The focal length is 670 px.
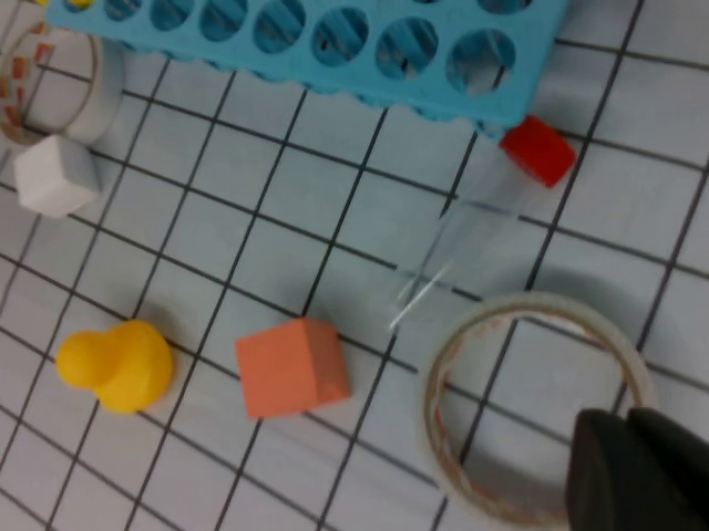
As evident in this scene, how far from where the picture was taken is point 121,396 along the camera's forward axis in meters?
0.352

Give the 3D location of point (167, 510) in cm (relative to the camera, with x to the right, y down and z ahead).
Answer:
(-9.3, 12.5, 35.4)

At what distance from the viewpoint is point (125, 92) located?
426mm

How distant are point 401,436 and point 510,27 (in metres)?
0.188

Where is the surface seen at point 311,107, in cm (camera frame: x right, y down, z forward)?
(-1.9, -9.2, 37.2)

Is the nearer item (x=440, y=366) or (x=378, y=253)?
(x=440, y=366)

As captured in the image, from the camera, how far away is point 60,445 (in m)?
0.390

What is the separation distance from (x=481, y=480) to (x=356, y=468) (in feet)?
0.195

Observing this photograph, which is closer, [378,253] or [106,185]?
[378,253]

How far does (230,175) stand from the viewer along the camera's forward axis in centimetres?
38.4

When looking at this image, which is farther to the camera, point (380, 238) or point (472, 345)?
point (380, 238)

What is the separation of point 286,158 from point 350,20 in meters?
0.087

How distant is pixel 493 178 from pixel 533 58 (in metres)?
0.065

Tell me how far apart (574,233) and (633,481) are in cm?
23.0

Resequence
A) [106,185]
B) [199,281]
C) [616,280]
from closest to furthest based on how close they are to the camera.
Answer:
[616,280], [199,281], [106,185]

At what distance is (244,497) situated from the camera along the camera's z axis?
0.339 m

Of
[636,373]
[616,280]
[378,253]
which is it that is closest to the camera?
[636,373]

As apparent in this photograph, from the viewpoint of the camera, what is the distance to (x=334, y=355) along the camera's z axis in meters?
0.322

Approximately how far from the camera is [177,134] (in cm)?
40.4

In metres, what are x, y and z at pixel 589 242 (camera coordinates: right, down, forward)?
(0.109, -0.014, 0.301)

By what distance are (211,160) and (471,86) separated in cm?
15.4

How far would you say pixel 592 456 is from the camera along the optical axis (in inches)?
3.96

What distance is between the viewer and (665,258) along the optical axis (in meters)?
0.288
